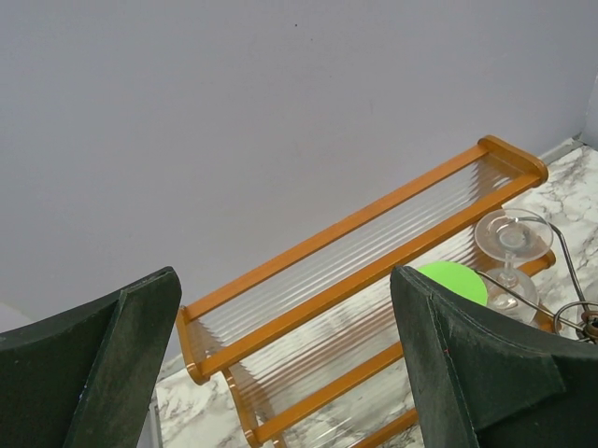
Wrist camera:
camera depth of the spot at pixel x=547, y=280: 663 mm
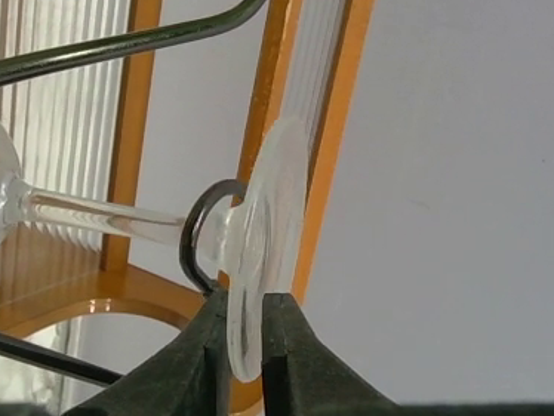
camera depth of the spot at pixel x=6, y=15: 450 mm
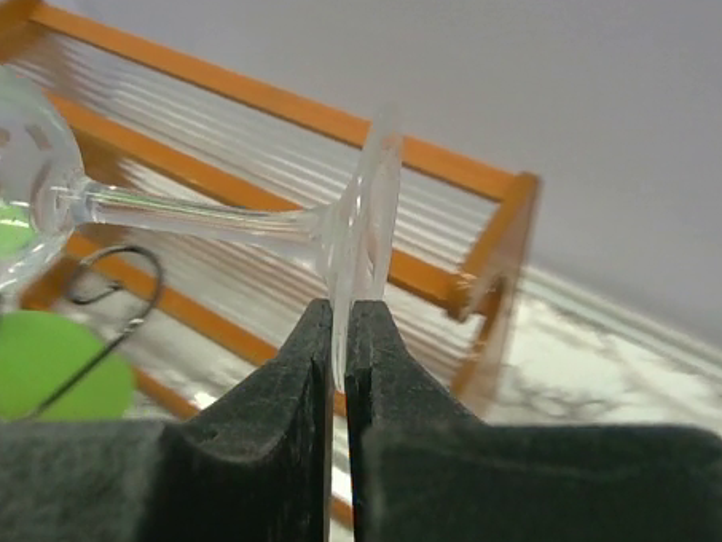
camera depth of the spot at pixel x=254, y=496: 49 mm
